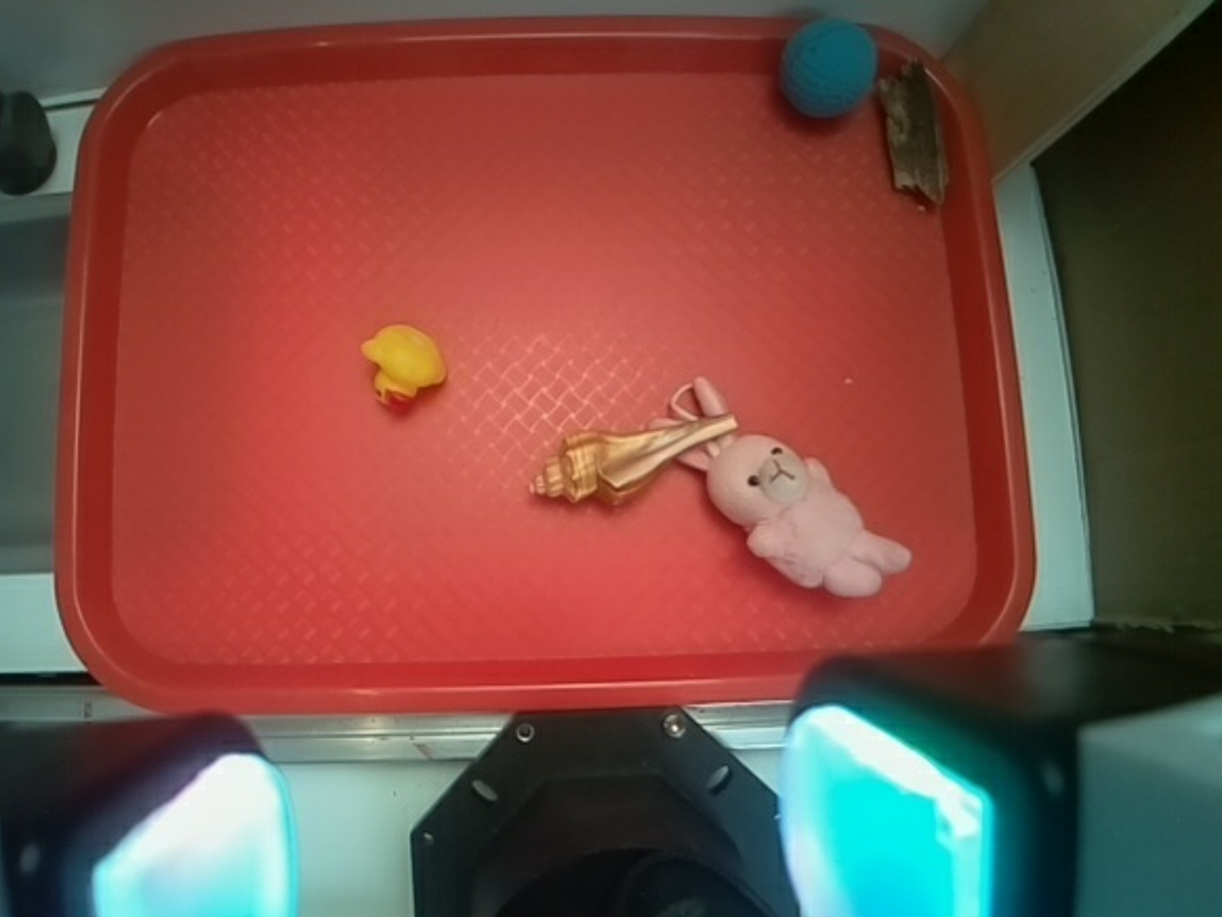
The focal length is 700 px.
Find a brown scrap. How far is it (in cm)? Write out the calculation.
Pixel: (911, 133)
Opposite edges: (902, 69), (924, 198)
Size in the image = sqrt((924 - 902)^2 + (198 - 69)^2) = 131 px
Actual size: about 5.6 cm
Distance from the camera = focal length * actual size / size in the image = 700 * 5.6 / 131 = 29.9 cm
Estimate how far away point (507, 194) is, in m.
0.306
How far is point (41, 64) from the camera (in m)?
0.293
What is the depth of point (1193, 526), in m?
0.243
